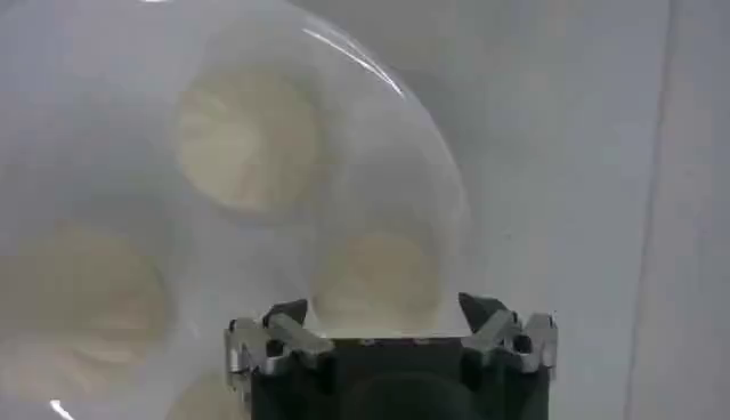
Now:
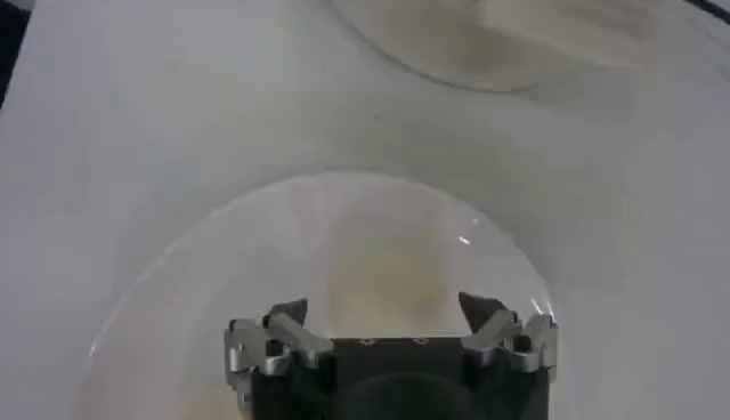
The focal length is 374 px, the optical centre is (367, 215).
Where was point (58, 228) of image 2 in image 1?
out of view
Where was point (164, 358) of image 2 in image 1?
out of view
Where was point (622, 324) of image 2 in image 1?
[521, 185]
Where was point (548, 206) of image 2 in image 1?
[438, 54]
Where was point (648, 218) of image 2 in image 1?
[549, 75]
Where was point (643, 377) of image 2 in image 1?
[543, 238]
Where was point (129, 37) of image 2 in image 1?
out of view
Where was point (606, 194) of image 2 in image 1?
[503, 46]
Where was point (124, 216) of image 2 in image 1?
out of view
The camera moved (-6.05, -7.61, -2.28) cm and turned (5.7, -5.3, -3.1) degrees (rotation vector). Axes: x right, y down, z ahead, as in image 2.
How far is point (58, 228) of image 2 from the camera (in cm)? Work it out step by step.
In image 1: out of view, so can't triangulate
Depth by eye ≈ 21.1 cm
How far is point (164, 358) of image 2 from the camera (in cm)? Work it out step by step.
In image 1: out of view, so can't triangulate
Depth by eye ≈ 21.3 cm
